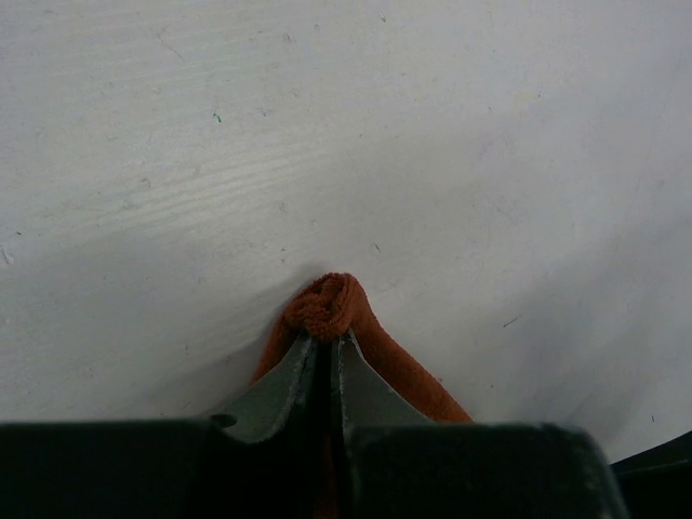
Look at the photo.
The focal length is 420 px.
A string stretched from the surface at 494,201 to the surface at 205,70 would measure one hundred thirty-four millimetres.
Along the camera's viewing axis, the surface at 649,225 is two hundred fifty-five millimetres out.
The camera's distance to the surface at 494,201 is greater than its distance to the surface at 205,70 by fifty-eight millimetres.
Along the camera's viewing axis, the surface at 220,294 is one hundred forty-three millimetres out.
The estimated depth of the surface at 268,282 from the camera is one hundred fifty millimetres.
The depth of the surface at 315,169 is one hundred fifty-eight millimetres.
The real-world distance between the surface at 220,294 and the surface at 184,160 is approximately forty-six millimetres.
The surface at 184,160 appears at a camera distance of one hundred thirty-seven millimetres.
